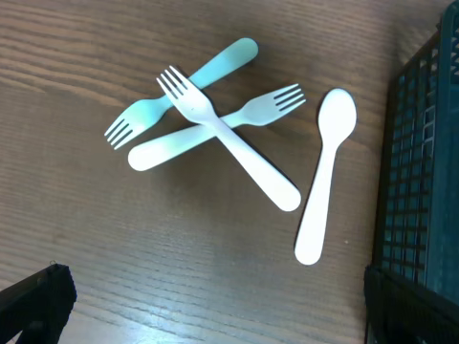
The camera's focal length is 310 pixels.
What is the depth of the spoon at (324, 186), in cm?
27.7
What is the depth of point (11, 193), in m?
0.26
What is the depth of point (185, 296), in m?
0.25
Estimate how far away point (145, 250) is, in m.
0.26
